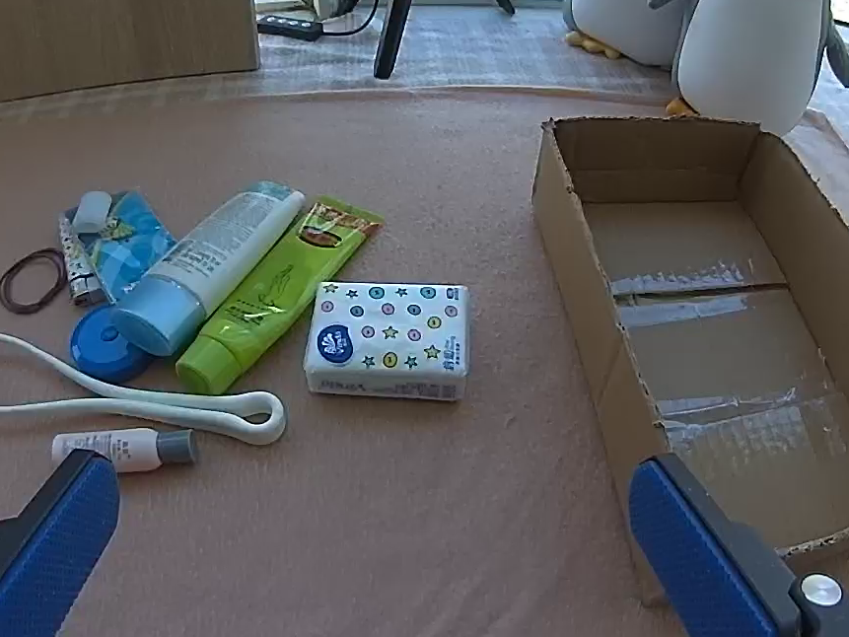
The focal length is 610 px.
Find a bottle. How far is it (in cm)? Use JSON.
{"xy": [130, 448], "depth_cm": 26.0}
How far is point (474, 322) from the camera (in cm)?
32.2
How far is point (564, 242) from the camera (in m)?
0.309
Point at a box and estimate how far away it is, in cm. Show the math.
Position in the image: (377, 336)
Edges: (309, 334), (467, 343)
Size in pixels = √((467 − 309)² + (343 − 334)²) = 158 px
True size ≈ 7.4 cm
Depth = focal length × true size / size in pixels = 610 × 7.4 / 158 = 28.6 cm
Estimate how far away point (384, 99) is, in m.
0.469
